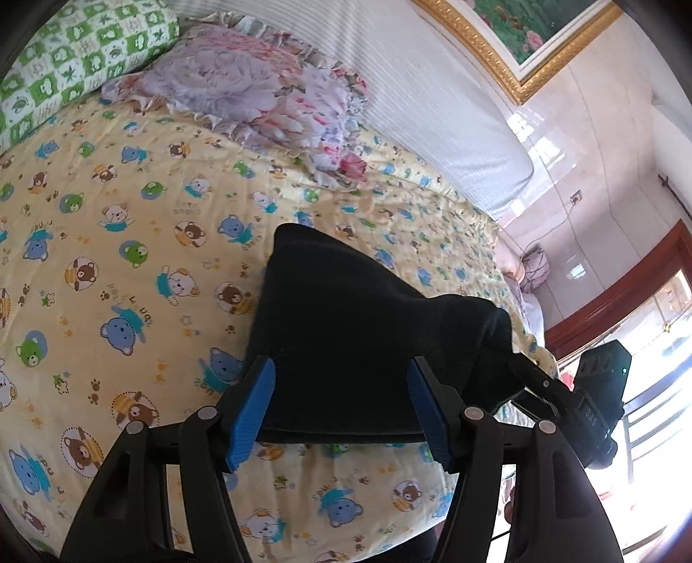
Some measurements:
* **floral pillow position in the image:** (260, 91)
* **viewer distance to the surface at (559, 345):** 139.1cm
* **lens-to-surface at (455, 305) distance:** 20.5cm
* **pixel of the dark folded pants:** (346, 329)
